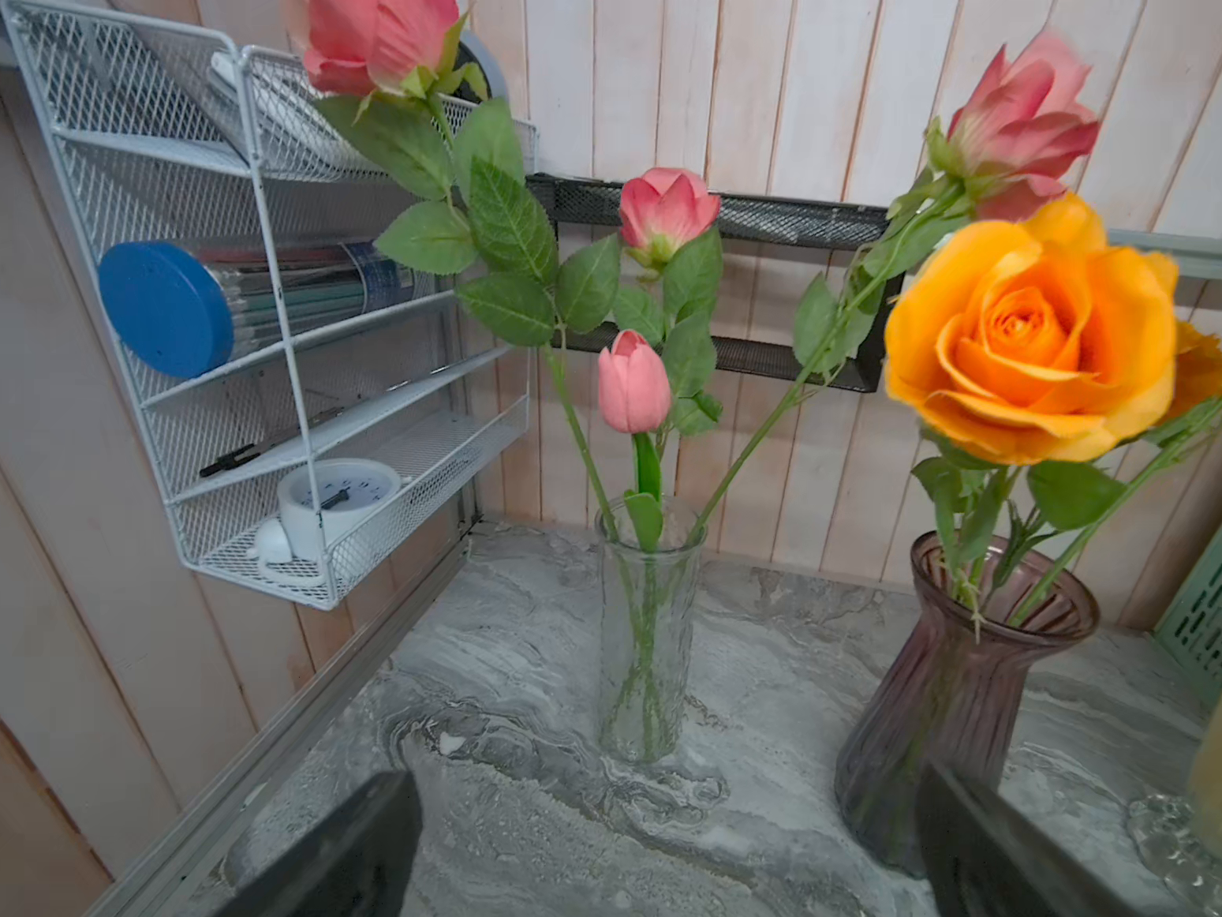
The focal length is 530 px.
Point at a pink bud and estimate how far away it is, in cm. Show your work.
Position in the image: (630, 369)
Edge pixels: (598, 381), (668, 381)
Span in the image = 668 - 598 = 70 px
Real span ≈ 3.4 cm
Distance from the camera = focal length × real span / span in the image = 530 × 3.4 / 70 = 25.7 cm
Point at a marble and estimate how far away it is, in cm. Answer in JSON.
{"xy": [573, 846], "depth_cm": 36.7}
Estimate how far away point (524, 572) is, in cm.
61.7
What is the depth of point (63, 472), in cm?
31.0
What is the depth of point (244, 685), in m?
0.451
